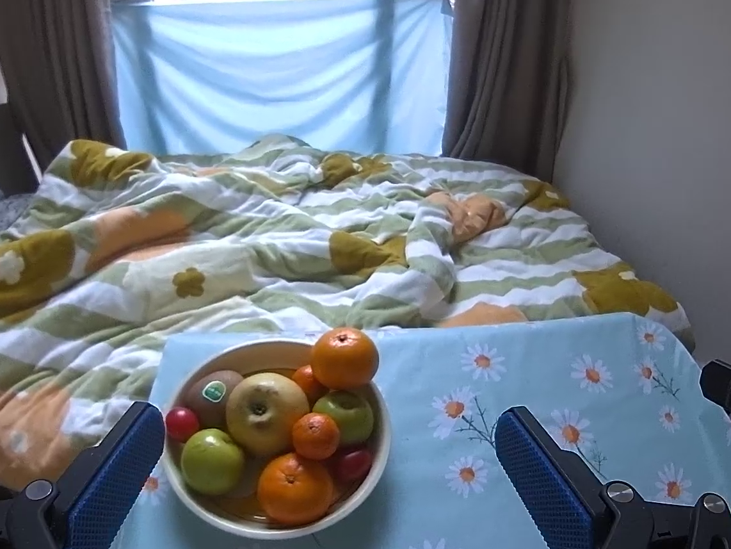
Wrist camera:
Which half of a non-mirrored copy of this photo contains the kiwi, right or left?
Left
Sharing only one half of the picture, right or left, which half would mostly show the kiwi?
Left
